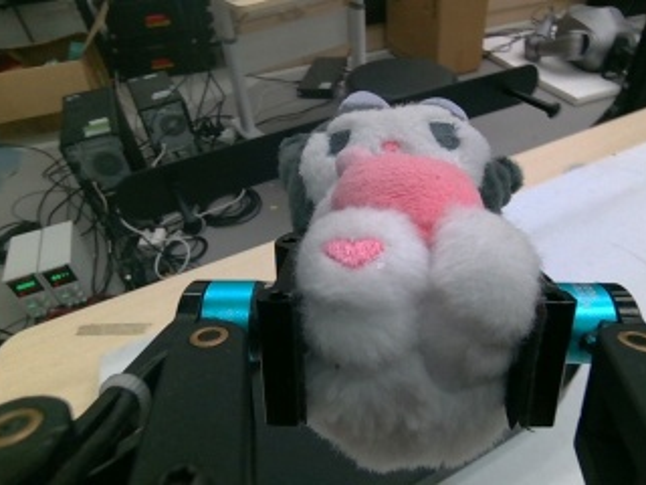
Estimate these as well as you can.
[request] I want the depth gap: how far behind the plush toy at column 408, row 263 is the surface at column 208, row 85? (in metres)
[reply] About 2.367 m further away.
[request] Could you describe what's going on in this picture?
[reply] A black gripper with bright blue parts is holding a fluffy white and grey stuffed animal with pink details above a light wooden table. Behind it is a cluttered workspace, with tangled cables and electronic equipment on the floor and cardboard boxes further back.
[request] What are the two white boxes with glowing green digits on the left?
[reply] Electronic devices with digital displays, probably power supplies.
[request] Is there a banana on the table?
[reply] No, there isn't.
